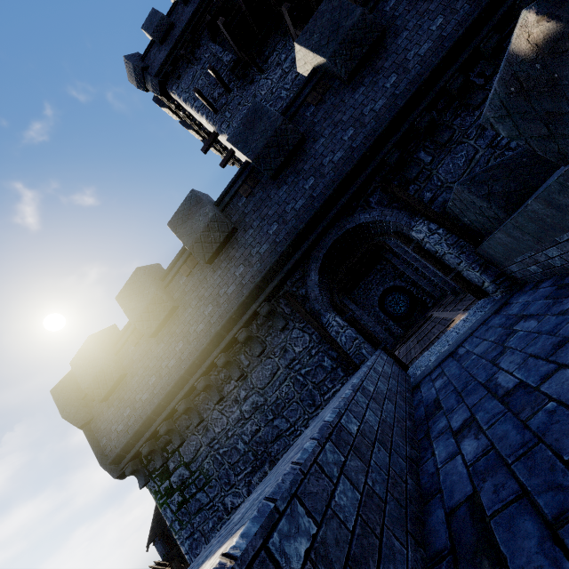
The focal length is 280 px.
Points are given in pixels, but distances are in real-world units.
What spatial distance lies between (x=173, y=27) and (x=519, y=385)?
906 inches

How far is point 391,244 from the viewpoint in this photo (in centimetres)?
1559

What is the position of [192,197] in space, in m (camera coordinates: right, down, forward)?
(-2.66, -2.51, 8.23)

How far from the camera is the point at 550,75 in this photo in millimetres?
2271

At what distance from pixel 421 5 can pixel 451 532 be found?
32.0 ft

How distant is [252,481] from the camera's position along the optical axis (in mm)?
7516

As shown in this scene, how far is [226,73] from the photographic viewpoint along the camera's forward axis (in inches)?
607

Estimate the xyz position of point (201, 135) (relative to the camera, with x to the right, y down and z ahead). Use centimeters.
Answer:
(-661, -1183, 2261)

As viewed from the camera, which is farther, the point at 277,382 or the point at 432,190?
the point at 277,382

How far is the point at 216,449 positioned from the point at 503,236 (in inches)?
341

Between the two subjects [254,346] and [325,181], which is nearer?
[325,181]

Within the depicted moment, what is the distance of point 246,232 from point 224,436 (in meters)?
5.92

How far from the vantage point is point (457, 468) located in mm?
2420

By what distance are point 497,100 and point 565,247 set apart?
2102 mm

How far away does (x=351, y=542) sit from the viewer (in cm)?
154

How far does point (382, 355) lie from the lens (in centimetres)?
691

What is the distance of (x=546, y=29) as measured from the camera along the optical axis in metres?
2.04

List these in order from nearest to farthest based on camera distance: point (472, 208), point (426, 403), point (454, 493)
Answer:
point (454, 493), point (426, 403), point (472, 208)

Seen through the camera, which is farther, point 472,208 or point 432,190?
point 432,190

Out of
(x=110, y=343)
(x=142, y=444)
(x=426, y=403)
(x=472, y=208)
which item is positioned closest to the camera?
(x=426, y=403)

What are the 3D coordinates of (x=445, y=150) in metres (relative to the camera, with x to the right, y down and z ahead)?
(3.77, -3.13, 6.65)

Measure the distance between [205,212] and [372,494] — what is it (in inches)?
295

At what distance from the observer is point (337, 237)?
7414mm
